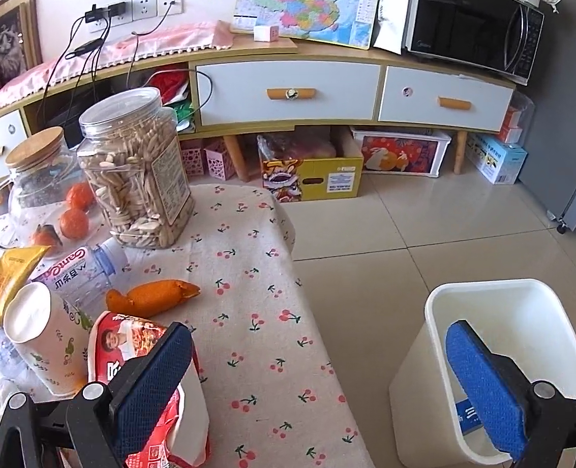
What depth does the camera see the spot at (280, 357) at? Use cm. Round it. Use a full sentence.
Along the camera's viewing axis, the spot at (280, 357) is 24 centimetres out.
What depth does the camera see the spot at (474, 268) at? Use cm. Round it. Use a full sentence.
Along the camera's viewing axis, the spot at (474, 268) is 70 centimetres out.
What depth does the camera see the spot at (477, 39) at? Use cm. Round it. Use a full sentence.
Along the camera's viewing axis, the spot at (477, 39) is 61 centimetres out.
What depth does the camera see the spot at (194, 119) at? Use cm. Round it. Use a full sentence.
Along the camera's viewing axis, the spot at (194, 119) is 76 centimetres out.
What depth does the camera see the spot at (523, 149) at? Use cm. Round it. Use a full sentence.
Along the camera's viewing axis, the spot at (523, 149) is 92 centimetres out.
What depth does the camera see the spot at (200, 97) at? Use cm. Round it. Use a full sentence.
Along the camera's viewing axis, the spot at (200, 97) is 72 centimetres out.
